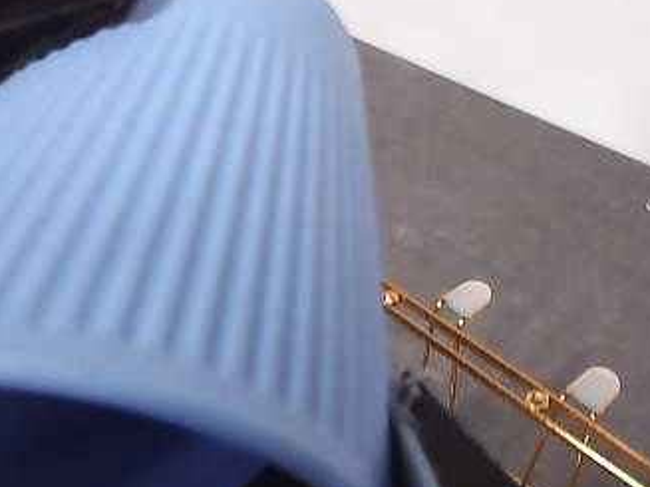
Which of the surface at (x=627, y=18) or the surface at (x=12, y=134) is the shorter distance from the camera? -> the surface at (x=12, y=134)
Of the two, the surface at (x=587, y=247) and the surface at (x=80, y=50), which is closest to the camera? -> the surface at (x=80, y=50)
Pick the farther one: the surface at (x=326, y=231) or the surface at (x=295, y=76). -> the surface at (x=295, y=76)
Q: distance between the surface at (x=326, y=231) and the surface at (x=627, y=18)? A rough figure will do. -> ~0.70 m
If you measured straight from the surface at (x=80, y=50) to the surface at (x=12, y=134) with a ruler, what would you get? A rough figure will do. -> ~0.03 m
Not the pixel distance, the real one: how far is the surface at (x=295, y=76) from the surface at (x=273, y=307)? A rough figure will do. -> ~0.05 m
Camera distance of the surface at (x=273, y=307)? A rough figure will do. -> ~0.10 m
